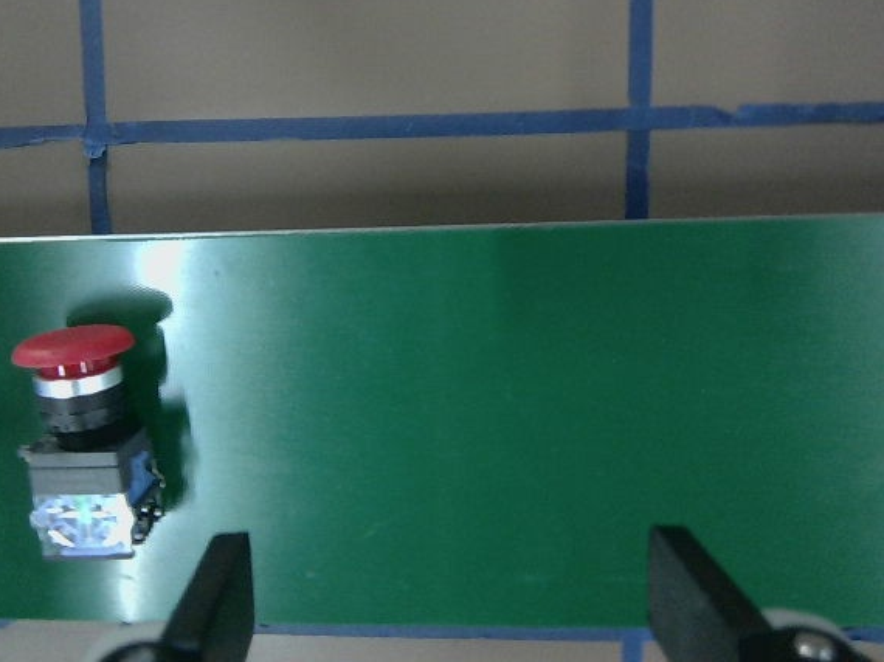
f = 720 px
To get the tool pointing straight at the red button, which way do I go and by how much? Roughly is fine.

Just 12 cm to the left and 3 cm up.

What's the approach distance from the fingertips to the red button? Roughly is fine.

The red button: 9 cm.

